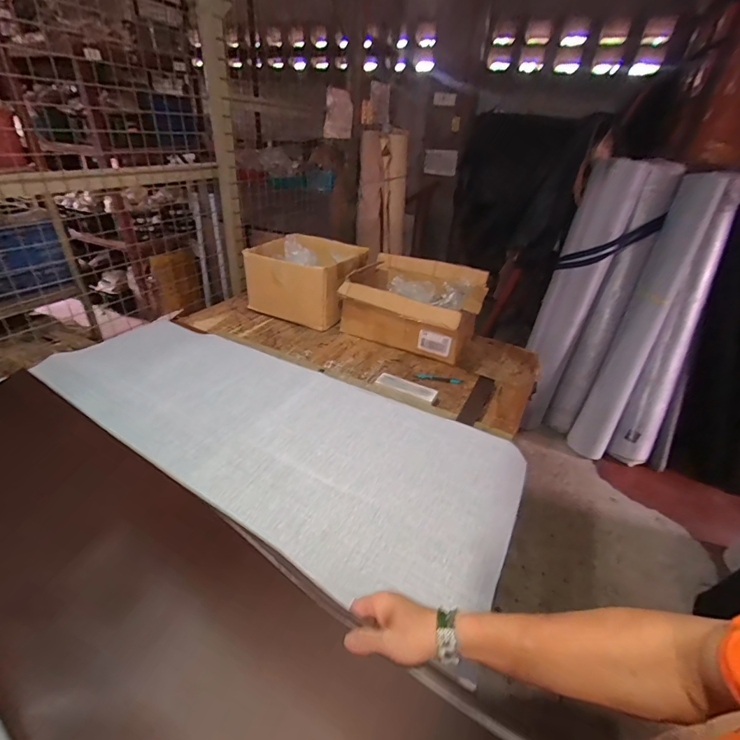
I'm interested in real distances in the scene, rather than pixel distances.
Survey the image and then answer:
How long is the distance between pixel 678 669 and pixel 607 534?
5.339 ft

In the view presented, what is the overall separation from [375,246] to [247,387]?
74.00 inches

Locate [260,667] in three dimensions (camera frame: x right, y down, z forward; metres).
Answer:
(-0.141, 0.383, 0.501)

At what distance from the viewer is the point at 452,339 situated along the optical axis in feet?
4.083

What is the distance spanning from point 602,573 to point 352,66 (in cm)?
270.8

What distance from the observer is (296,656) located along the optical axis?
507mm

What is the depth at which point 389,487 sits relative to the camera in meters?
0.807

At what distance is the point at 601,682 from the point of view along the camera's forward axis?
0.372m

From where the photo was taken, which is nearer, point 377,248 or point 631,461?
point 631,461

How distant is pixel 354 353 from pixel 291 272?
14.54 inches

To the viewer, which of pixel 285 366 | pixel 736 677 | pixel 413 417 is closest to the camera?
pixel 736 677

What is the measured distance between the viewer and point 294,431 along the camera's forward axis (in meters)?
0.931

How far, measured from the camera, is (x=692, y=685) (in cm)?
34.1

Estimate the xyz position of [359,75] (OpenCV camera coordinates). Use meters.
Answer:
(-0.058, -1.574, 2.077)

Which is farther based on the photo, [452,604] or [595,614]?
[452,604]

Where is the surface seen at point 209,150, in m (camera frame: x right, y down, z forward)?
(-0.602, -0.823, 1.460)

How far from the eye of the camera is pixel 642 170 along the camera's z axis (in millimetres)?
1587

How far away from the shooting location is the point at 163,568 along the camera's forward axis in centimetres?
57.5

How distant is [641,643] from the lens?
36.6cm

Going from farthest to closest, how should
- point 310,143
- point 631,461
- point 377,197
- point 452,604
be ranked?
point 377,197 → point 310,143 → point 631,461 → point 452,604

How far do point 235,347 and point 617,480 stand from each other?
6.426 feet

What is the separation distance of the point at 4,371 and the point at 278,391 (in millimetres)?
1077

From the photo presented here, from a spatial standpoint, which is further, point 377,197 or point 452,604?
point 377,197
